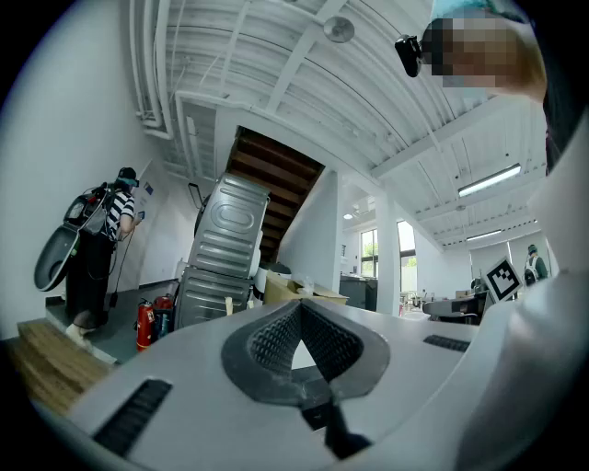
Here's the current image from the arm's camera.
(1) Tell me the distance between the camera and pixel (294,152).
Solution: 5.9 ft, roughly.
(2) Give me the range from the camera to pixel (361,142).
Solution: It's about 5.1 ft away.
(3) which is deeper pixel (290,122) or pixel (212,258)
Solution: Pixel (290,122) is further away.
(4) Which is more close to camera, pixel (222,200) or pixel (317,277)?
Solution: Pixel (222,200) is nearer.
(5) What's the camera depth reading for pixel (360,278)?
Solution: 5.6 ft, roughly.
(6) Estimate the true distance between pixel (294,152) and pixel (222,200).
Solution: Approximately 4.2 ft.
